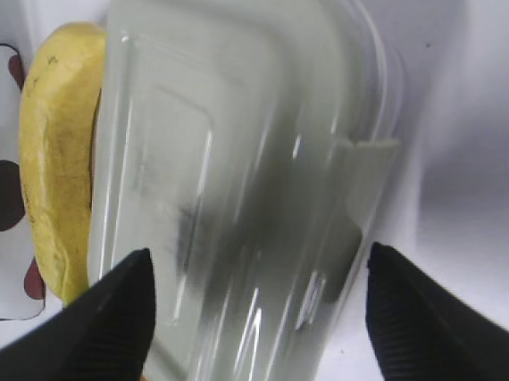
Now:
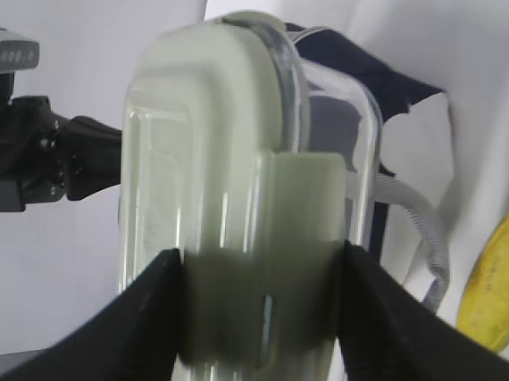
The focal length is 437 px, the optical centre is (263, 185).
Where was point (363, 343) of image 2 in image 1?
on the gripper
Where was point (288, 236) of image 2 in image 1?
moved
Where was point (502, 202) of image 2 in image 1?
hidden
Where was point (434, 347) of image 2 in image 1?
on the gripper
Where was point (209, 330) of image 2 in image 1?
moved
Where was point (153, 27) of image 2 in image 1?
out of view
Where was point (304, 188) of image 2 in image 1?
moved
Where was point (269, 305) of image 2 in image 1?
moved
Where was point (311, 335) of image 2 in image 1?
moved
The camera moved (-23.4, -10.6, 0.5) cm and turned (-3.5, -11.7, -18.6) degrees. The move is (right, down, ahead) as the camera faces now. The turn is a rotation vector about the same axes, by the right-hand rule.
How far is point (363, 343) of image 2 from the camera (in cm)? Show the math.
Match in image 1: it moves with the camera, so can't triangulate
Depth by eye ≈ 9.7 cm
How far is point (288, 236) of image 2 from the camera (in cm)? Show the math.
Match in image 1: it moved, so can't triangulate
Depth by eye ≈ 9.4 cm
